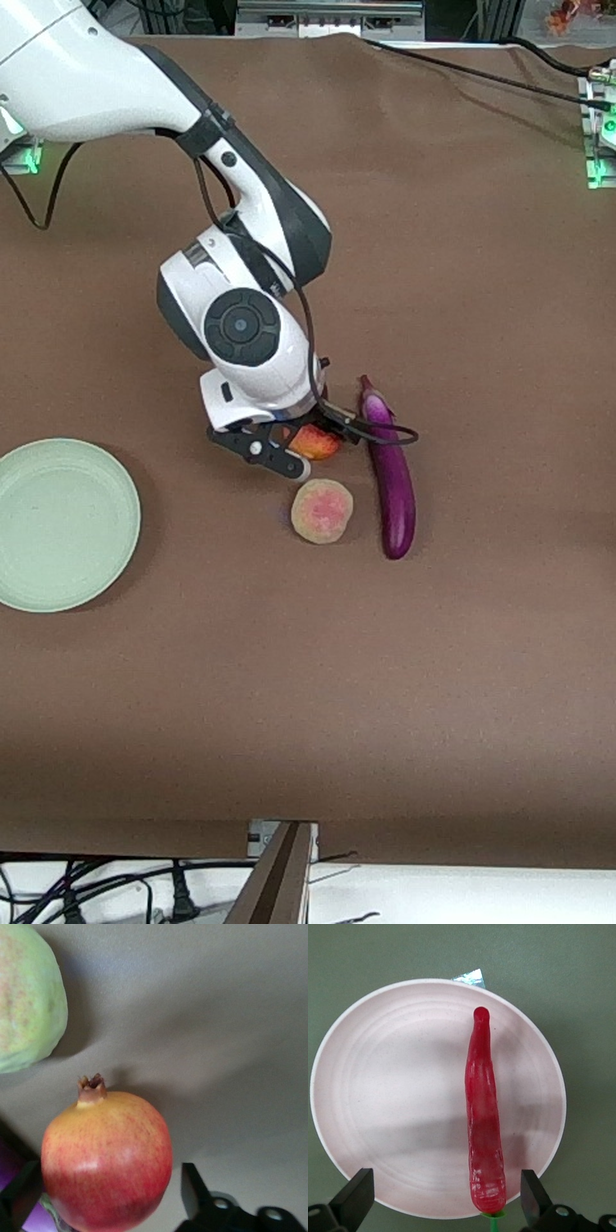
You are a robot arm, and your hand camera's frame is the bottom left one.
Right now, the pomegranate at (107, 1159) is 5.8 cm from the gripper tips.
